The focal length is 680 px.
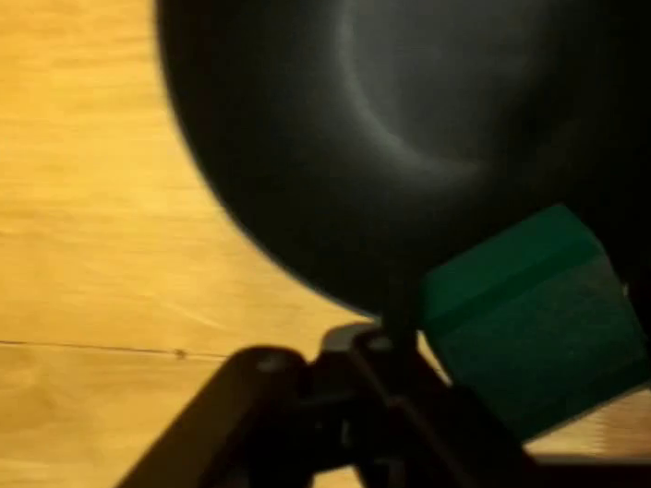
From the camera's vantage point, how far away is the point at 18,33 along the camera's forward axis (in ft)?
1.067

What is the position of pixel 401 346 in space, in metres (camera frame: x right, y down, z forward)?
(0.014, 0.019, 0.123)

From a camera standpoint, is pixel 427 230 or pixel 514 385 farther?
pixel 427 230

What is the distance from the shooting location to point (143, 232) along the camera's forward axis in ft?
1.107

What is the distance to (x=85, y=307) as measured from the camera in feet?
1.196

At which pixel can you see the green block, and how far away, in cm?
(542, 337), 13.1 cm

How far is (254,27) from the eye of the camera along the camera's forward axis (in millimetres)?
258

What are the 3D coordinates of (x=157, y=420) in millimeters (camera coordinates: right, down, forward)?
(-90, 96, 376)

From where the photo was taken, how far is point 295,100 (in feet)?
0.877

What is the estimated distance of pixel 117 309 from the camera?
358mm

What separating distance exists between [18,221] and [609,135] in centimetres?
28.4

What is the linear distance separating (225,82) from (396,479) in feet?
0.610

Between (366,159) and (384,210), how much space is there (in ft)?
0.074

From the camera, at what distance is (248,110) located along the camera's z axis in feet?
0.852

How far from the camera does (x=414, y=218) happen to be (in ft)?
0.873

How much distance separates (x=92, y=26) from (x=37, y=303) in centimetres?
14.9

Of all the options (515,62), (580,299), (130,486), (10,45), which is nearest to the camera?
(130,486)

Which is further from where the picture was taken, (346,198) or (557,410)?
(346,198)
